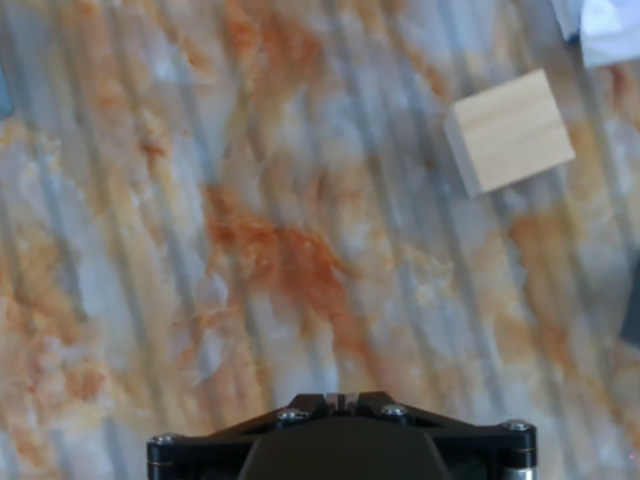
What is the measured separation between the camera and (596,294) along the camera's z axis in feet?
1.394

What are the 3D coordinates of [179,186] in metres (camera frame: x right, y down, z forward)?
(-0.105, -0.040, 0.456)

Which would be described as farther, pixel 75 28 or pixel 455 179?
pixel 75 28

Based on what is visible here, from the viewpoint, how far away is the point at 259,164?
450mm

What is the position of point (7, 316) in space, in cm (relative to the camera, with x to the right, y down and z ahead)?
(-23.5, 5.8, 46.5)

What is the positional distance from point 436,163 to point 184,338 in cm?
22.7

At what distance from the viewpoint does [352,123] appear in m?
0.445

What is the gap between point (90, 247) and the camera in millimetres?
461

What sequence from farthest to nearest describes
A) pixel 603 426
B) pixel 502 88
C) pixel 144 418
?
1. pixel 144 418
2. pixel 603 426
3. pixel 502 88

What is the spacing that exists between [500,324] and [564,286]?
5.4 cm

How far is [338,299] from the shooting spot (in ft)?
1.450

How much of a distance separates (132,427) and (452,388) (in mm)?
238

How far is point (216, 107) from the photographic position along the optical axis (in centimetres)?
45.5

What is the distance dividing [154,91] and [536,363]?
345 mm

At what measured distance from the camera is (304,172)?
1.467 feet

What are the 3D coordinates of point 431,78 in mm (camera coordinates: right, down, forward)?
(82, -119, 440)

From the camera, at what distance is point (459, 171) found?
1.432 feet

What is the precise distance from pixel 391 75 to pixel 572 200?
6.30 inches

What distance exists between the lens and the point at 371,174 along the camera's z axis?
44.3 centimetres

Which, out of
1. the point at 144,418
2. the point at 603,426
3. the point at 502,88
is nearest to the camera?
the point at 502,88

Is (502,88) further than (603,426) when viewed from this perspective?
No

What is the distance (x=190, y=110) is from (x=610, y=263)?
327 mm

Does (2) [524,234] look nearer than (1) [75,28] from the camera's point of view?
Yes
